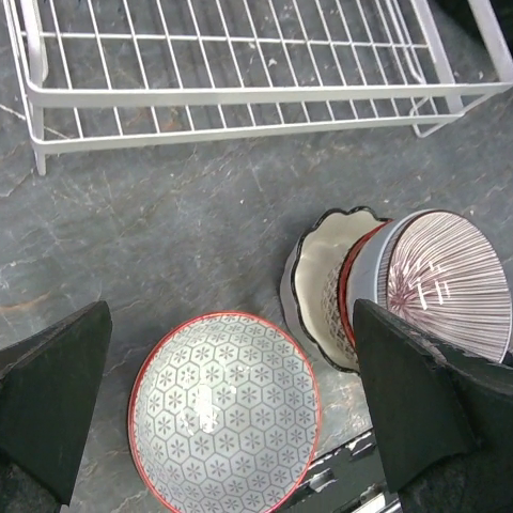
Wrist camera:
the grey hexagon bowl at (223, 422) left-right offset from the gripper axis - left by 0.2 in
end effector lateral offset to the dish rack at (117, 74) - left by 3.7 in
forward gap from the gripper tips along the gripper's axis to the dish rack at (117, 74) - 10.0 in
forward gap from the gripper tips along the gripper's axis to the grey hexagon bowl at (223, 422) - 0.4 in
